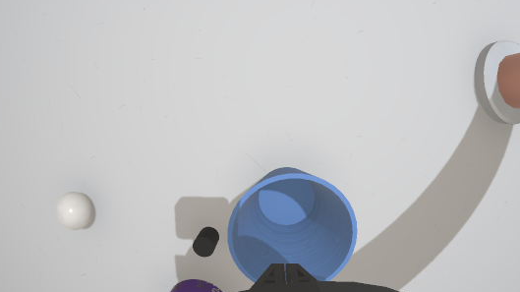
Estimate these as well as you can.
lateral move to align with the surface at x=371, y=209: Right: 9.2 centimetres.
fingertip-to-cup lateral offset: Right: 1.6 centimetres.
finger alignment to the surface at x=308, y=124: Right: 2.9 centimetres and up: 5.5 centimetres.
